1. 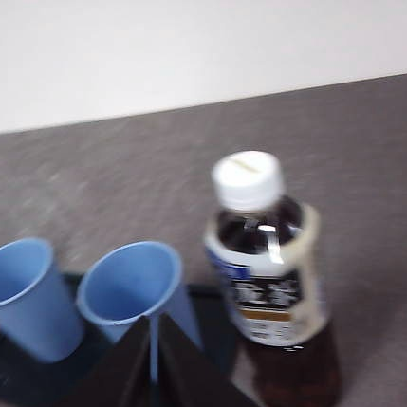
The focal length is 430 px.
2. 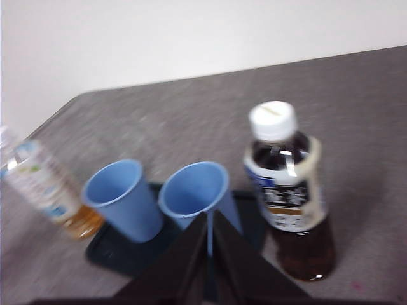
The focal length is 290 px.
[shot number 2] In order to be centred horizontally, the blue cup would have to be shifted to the right.
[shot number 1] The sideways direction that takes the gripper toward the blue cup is left.
